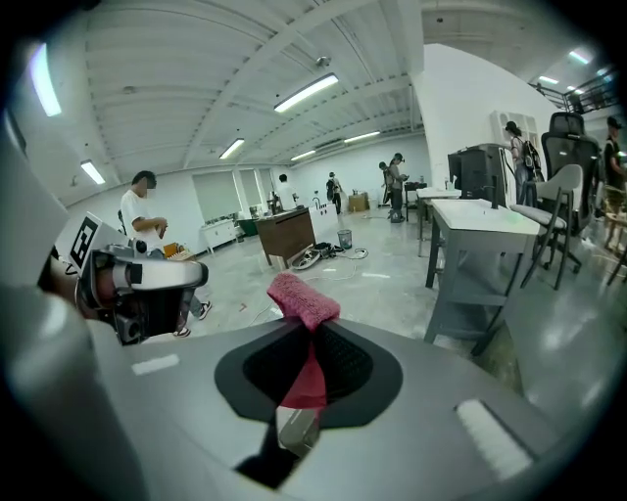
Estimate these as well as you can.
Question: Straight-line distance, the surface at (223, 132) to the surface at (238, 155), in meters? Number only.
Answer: 1.82

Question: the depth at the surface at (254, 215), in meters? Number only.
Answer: 5.68

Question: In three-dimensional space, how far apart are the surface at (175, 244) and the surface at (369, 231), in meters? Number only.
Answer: 4.97

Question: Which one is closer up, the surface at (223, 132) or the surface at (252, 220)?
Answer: surface at (223, 132)

